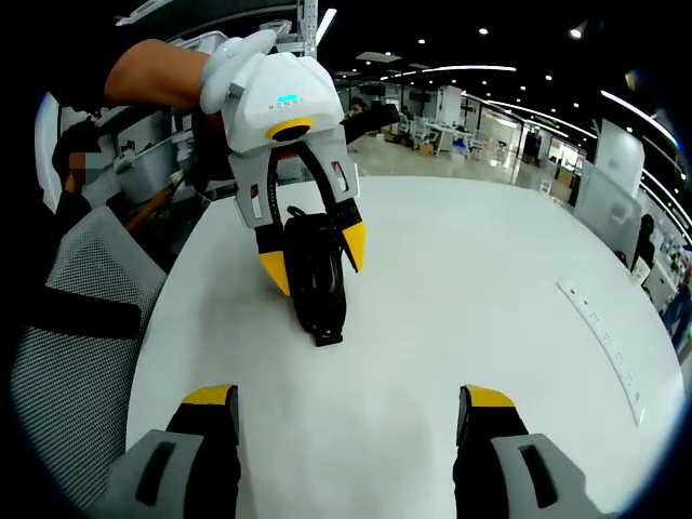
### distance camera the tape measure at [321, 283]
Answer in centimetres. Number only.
17.4

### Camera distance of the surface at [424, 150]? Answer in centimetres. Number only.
372.5

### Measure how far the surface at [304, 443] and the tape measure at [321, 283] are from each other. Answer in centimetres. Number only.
12.3

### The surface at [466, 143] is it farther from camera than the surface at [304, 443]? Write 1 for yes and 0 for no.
1

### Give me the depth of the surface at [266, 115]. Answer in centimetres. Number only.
9.4

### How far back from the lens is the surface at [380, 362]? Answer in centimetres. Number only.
17.8

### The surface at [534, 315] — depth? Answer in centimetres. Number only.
20.3

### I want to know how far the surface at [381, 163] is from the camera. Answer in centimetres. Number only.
319.0

